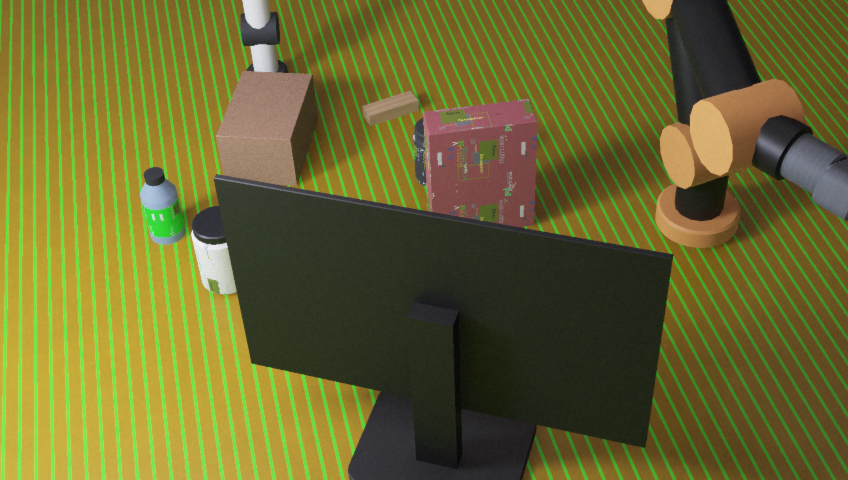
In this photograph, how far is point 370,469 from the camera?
1.560 m

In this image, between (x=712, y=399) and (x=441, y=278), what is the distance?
49.0 centimetres

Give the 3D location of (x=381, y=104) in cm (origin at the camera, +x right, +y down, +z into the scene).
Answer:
(-7.4, -23.5, 210.5)

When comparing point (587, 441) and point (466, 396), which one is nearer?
point (466, 396)

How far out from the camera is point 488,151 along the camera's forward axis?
5.845 feet

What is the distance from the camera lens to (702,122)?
4.927 ft

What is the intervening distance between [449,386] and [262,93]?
768mm

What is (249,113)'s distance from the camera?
197.7cm

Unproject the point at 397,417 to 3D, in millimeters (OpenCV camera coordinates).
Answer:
(-35, 237, 1620)

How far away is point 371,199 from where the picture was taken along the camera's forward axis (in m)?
1.958

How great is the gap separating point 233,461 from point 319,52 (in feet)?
3.063

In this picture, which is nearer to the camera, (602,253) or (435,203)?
(602,253)

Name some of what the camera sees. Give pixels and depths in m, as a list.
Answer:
- bottle [162,208]: 1.848 m

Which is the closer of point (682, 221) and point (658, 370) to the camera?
point (658, 370)

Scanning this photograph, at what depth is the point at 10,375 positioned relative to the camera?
1713mm

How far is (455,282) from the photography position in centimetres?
135.9

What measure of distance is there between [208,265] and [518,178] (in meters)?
0.478

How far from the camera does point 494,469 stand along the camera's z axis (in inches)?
61.13
